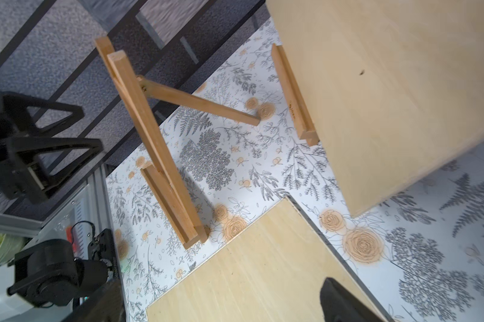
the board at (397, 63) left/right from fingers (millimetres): right 130
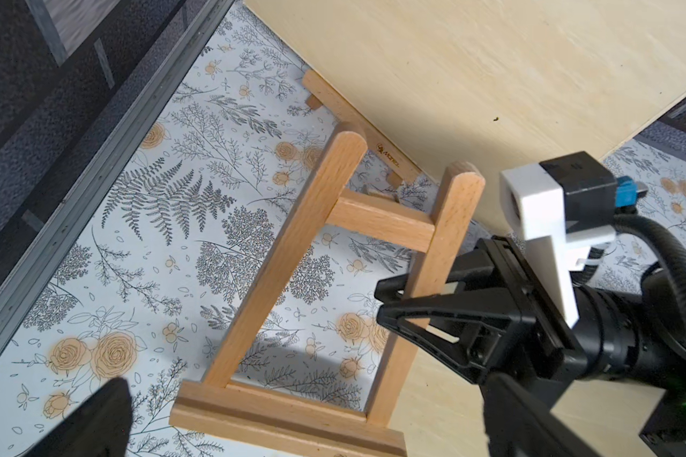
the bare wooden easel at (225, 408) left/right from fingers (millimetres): left 58
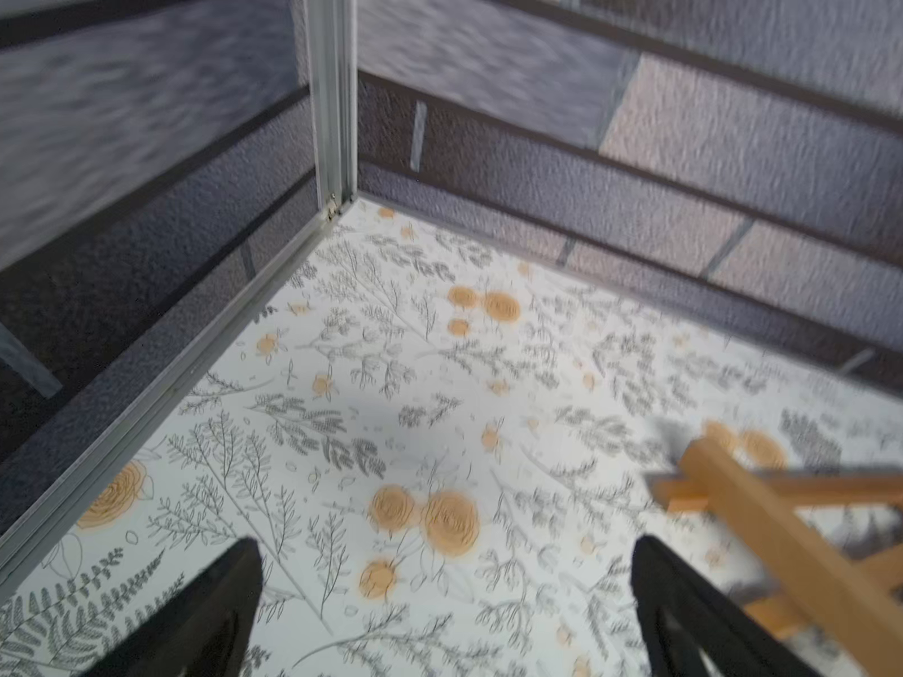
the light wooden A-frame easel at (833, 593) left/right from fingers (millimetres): right 226
